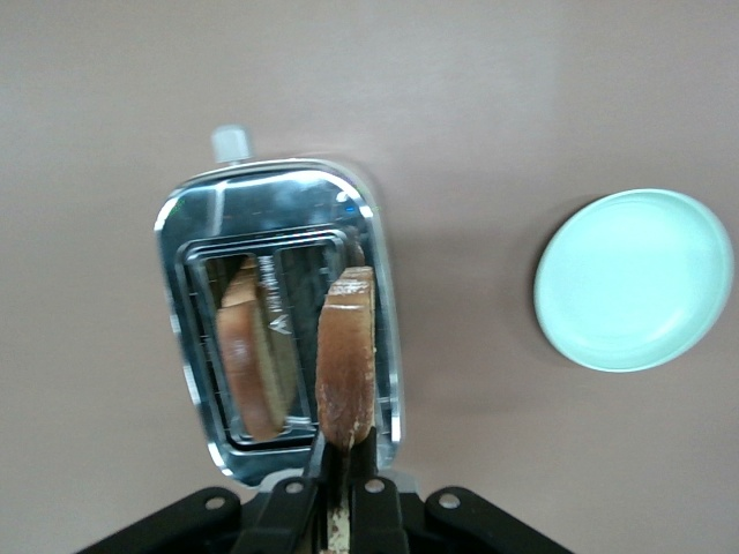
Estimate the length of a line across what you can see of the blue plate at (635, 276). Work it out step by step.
Physical size: about 19.7 cm
Edge pixels: (633, 191), (633, 369)
Apparent size = 369 - 191 = 178 px
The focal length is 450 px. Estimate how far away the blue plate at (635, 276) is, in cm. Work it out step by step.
Depth = focal length * physical size / apparent size = 450 * 19.7 / 178 = 49.8 cm
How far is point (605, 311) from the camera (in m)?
0.489
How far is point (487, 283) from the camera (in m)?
0.490
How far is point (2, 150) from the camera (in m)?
0.460
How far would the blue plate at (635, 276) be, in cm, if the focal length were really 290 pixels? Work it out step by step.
Depth = focal length * physical size / apparent size = 290 * 19.7 / 178 = 32.1 cm
